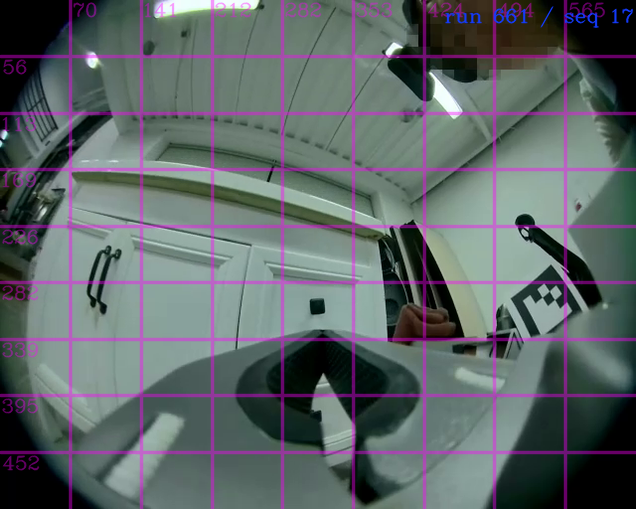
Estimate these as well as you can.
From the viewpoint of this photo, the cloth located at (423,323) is 15 cm away.
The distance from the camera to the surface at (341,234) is 39 cm.
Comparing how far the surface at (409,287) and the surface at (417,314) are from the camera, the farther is the surface at (409,287).
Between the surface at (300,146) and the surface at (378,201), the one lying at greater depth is the surface at (378,201).
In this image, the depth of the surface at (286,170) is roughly 209 cm.
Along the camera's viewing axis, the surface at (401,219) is 232 cm out.
